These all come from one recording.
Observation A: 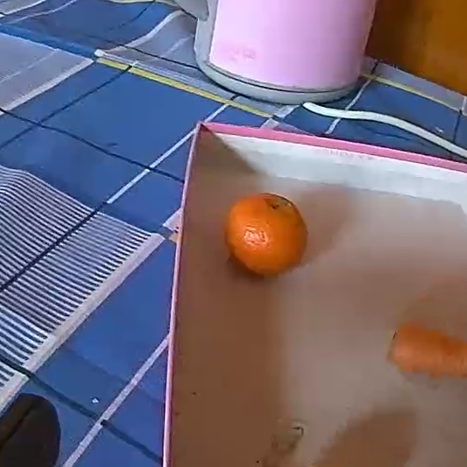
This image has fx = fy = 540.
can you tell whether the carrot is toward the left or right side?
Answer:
Right.
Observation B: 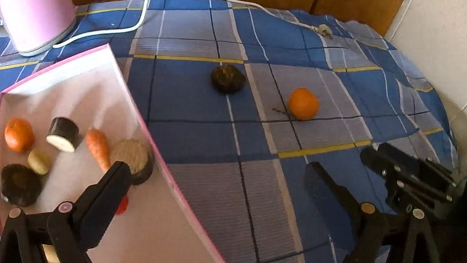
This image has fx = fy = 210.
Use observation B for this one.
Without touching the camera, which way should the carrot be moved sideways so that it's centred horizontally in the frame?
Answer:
Right.
